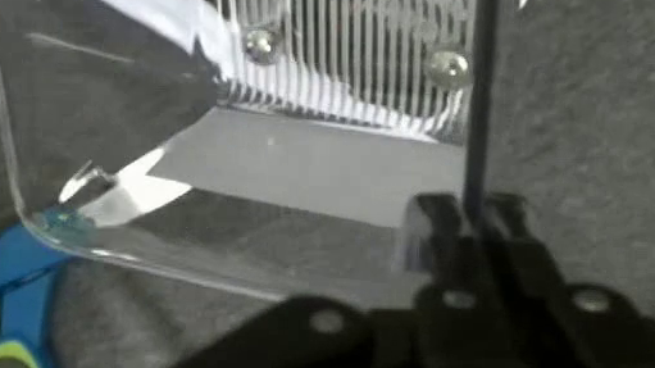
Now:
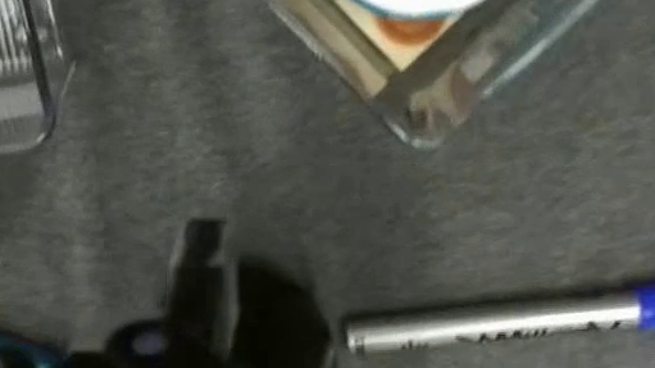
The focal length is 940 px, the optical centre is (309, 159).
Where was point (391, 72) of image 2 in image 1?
out of view
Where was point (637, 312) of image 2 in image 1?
out of view
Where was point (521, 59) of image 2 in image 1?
out of view
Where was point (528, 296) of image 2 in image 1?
out of view
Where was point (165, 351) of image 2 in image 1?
on the gripper
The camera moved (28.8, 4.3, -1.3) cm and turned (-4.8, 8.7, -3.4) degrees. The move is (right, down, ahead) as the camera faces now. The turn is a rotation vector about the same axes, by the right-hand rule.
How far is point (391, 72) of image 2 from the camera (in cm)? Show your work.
Match in image 1: out of view, so can't triangulate
Depth by eye ≈ 32.9 cm
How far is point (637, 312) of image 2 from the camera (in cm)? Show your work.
Match in image 1: out of view, so can't triangulate
Depth by eye ≈ 38.3 cm
